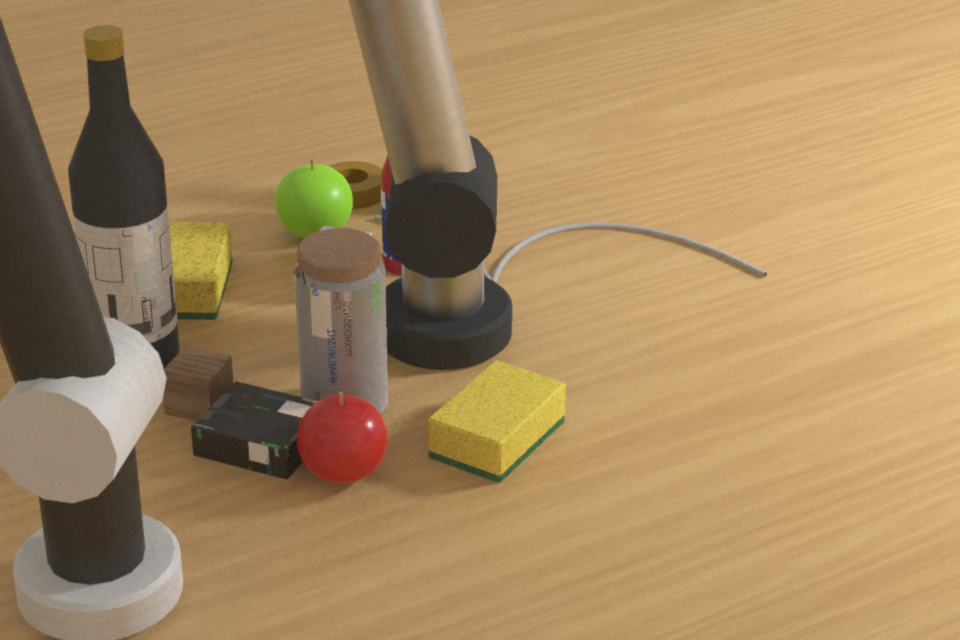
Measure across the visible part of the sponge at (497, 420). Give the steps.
True size ≈ 7.6 cm
Edge pixels: (465, 386), (528, 454)
Size in the image = √((528 − 465)² + (454 − 386)²) = 93 px
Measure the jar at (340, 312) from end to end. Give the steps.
True size ≈ 13.1 cm
Edge pixels: (338, 228), (343, 393)
Size in the image = √((343 − 338)² + (393 − 228)²) = 165 px
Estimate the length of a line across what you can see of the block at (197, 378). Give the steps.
True size ≈ 5.6 cm
Edge pixels: (190, 418), (203, 350)
Size in the image = √((203 − 190)² + (418 − 350)²) = 69 px
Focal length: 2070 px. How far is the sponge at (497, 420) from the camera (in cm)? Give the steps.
Distance from the camera = focal length × true size ÷ size in the image = 2070 × 7.6 ÷ 93 = 169.2 cm
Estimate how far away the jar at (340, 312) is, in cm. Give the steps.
Distance from the camera = focal length × true size ÷ size in the image = 2070 × 13.1 ÷ 165 = 164.3 cm
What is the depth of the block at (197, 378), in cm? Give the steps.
Distance from the camera = focal length × true size ÷ size in the image = 2070 × 5.6 ÷ 69 = 168.0 cm
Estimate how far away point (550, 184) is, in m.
2.032
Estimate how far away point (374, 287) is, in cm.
160.7
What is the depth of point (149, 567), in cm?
145.2
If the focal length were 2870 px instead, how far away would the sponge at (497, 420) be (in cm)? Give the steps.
Distance from the camera = focal length × true size ÷ size in the image = 2870 × 7.6 ÷ 93 = 234.5 cm
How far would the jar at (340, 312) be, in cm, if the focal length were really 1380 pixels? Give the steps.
Distance from the camera = focal length × true size ÷ size in the image = 1380 × 13.1 ÷ 165 = 109.6 cm
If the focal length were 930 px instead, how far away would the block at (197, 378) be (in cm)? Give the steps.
Distance from the camera = focal length × true size ÷ size in the image = 930 × 5.6 ÷ 69 = 75.5 cm
